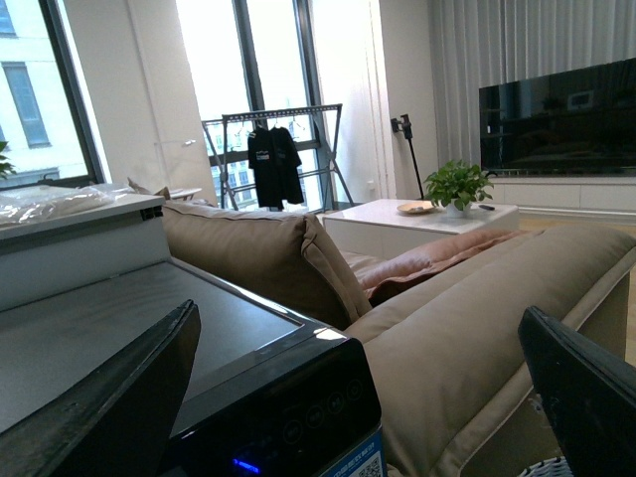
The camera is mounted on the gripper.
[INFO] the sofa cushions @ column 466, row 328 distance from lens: 0.610 m
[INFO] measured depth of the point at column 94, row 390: 0.069 m
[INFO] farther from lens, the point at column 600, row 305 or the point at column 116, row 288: the point at column 600, row 305
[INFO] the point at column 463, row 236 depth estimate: 1.148 m
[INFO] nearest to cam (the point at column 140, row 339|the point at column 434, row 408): the point at column 140, row 339
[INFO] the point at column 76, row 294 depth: 0.607 m
